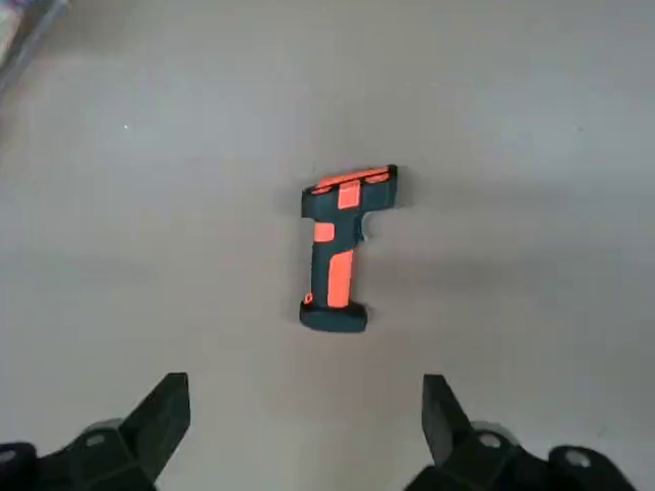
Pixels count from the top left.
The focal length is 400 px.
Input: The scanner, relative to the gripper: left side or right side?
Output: right
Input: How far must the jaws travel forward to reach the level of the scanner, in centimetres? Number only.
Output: 27.7
